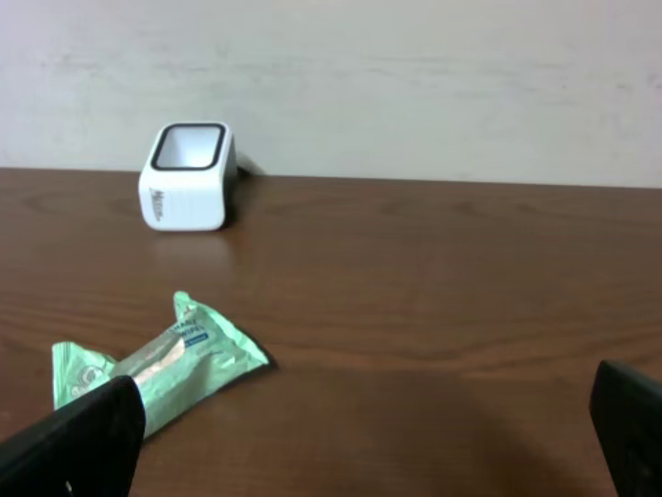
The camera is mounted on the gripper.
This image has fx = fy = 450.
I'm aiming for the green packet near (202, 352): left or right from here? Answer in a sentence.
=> To center on the green packet near (202, 352), the arm must translate left.
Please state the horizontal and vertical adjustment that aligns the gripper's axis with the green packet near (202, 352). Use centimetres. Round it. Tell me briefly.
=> Move 10 cm left and 10 cm down.
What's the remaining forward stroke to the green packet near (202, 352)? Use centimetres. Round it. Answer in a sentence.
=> Along where the gripper points, the separation between its tips and the green packet near (202, 352) is 15 cm.
